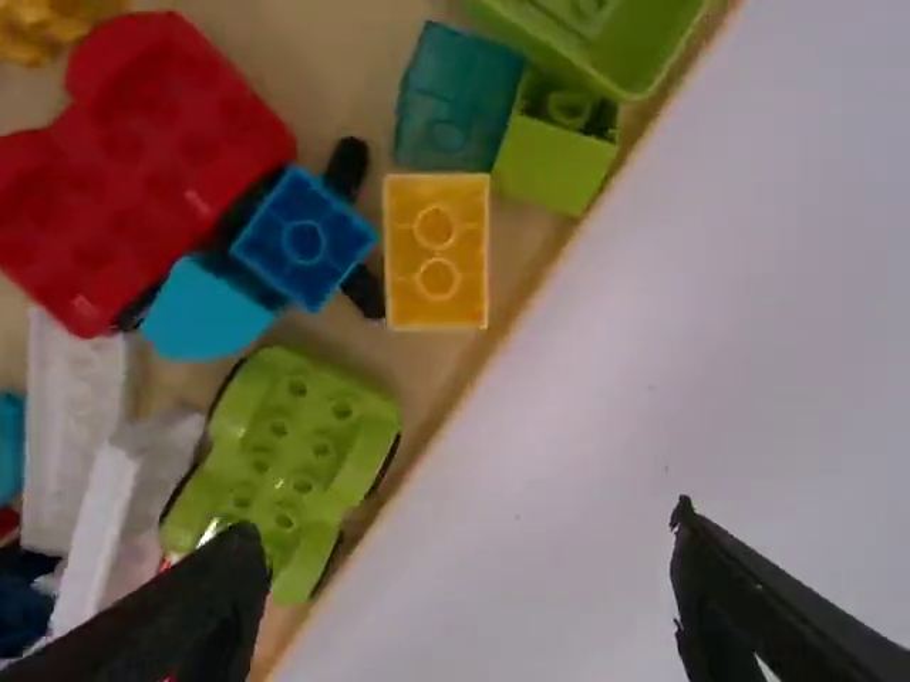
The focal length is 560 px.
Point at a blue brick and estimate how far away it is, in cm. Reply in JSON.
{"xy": [304, 239], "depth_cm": 17.0}
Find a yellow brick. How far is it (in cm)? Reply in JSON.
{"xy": [437, 253], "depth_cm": 17.5}
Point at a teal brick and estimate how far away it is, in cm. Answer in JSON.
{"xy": [455, 101], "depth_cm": 16.9}
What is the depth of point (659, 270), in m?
0.202
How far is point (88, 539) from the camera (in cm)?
18.2
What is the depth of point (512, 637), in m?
0.243
